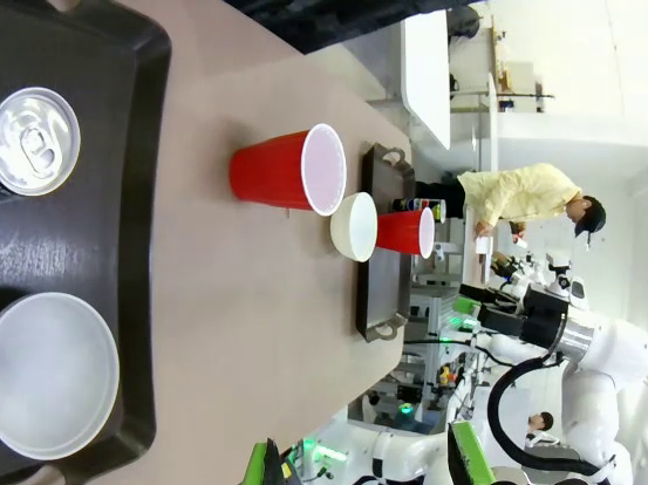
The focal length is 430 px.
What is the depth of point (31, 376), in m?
0.25
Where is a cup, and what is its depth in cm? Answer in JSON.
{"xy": [294, 170], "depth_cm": 40.0}
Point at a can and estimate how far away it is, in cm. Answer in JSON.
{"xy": [26, 141], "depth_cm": 14.7}
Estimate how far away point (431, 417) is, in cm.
258.6
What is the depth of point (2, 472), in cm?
22.4
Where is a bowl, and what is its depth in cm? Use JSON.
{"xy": [47, 363], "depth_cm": 26.7}
